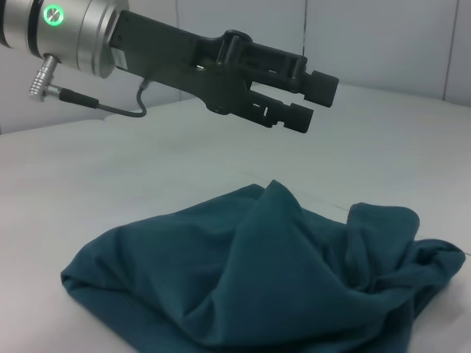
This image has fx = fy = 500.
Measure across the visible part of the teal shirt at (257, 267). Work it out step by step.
True size ≈ 33.1 cm
Edge pixels: (67, 267), (459, 267)
Apparent size = 459 - 67 = 392 px
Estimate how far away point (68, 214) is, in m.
0.570
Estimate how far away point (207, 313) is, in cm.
35.1
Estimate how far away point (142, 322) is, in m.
0.385
